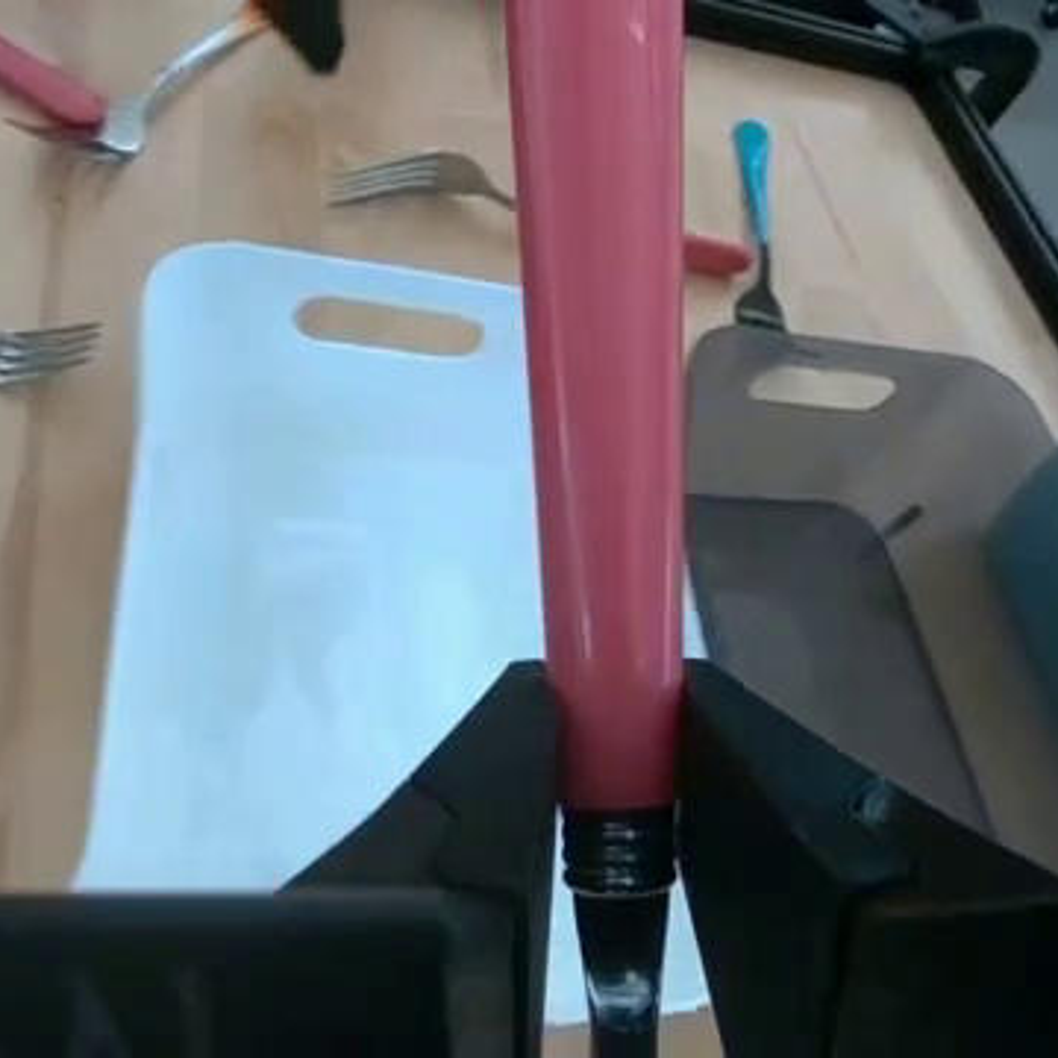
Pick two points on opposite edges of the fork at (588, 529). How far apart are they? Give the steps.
Actual size ≈ 1.4 cm
Opposite edges: (539, 529), (680, 529)
Size in pixels = 680 - 539 = 141 px
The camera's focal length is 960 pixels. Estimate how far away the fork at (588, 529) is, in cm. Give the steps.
Depth = focal length × actual size / size in pixels = 960 × 1.4 / 141 = 9.5 cm
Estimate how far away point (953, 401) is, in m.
0.35
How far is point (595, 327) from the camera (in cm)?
8.9
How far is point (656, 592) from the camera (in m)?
0.09
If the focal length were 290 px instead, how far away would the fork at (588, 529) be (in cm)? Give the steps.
Depth = focal length × actual size / size in pixels = 290 × 1.4 / 141 = 2.9 cm
